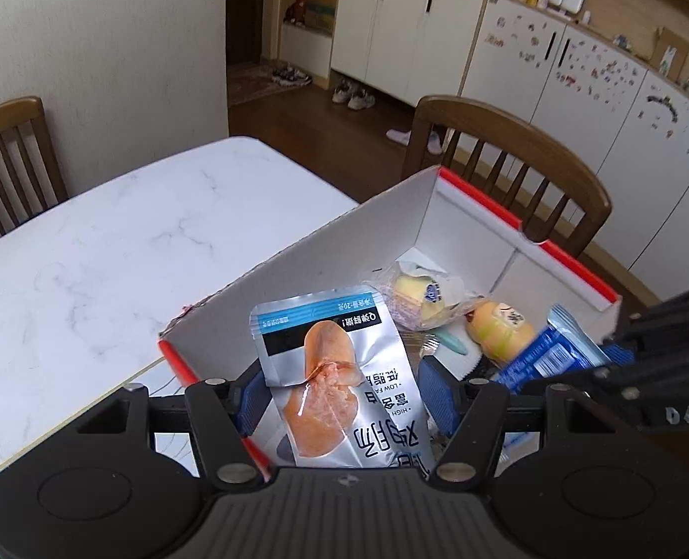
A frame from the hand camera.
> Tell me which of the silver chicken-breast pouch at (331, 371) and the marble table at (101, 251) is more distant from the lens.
The marble table
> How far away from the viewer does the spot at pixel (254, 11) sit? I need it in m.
About 2.224 m
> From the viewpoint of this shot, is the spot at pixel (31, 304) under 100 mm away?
Nope
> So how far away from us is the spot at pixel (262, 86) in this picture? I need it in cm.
About 227.8 cm
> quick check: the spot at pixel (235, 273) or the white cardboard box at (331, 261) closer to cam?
The white cardboard box at (331, 261)
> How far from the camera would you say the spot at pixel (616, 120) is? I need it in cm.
About 114.9 cm
